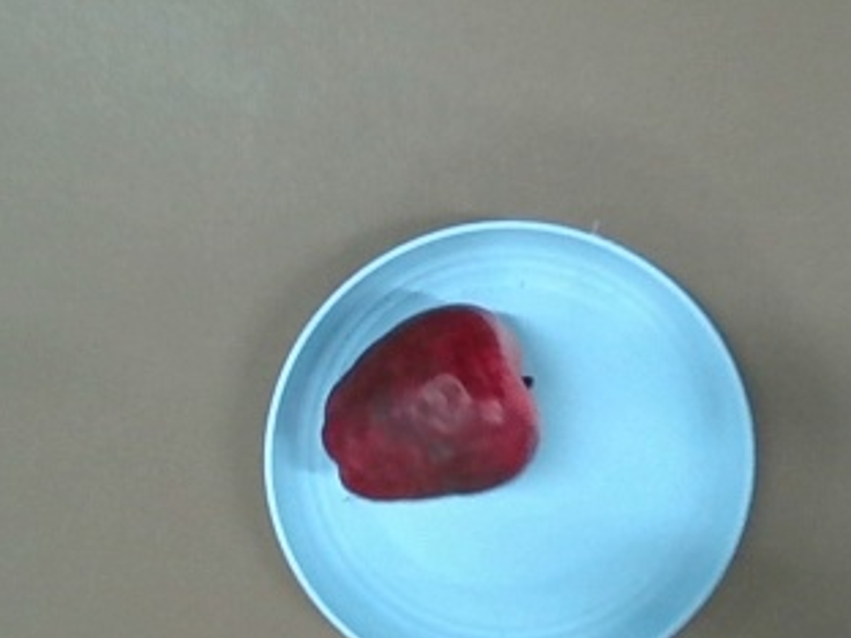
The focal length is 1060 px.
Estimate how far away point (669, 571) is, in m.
0.449
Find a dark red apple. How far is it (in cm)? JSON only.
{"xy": [429, 418], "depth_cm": 37.6}
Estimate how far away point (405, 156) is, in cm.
43.1
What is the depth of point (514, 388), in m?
0.384
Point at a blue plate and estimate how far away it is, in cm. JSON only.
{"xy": [525, 587], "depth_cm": 45.3}
